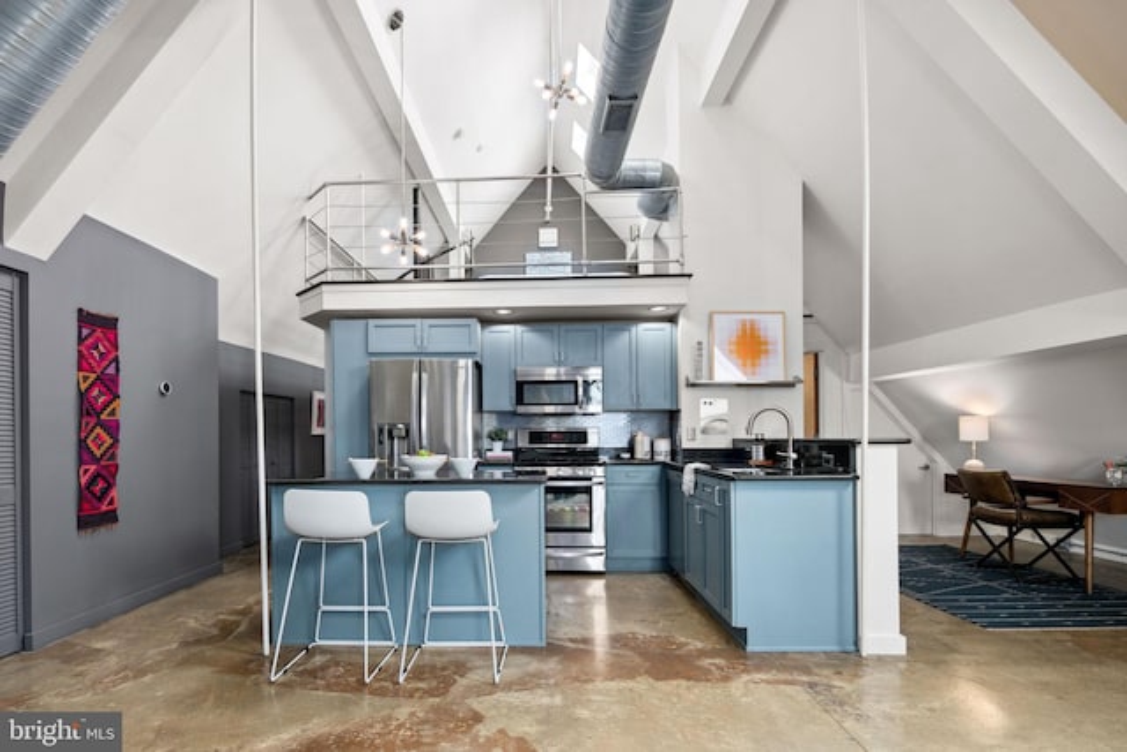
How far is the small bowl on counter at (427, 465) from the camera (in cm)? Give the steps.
Endpoints: (402, 460), (448, 459)
Physical size: about 27.2 cm
Apparent size = sqrt((448 - 402)^2 + (460 - 459)^2) = 46 px
Focal length: about 610 px
Depth = focal length * physical size / apparent size = 610 * 27.2 / 46 = 360.7 cm
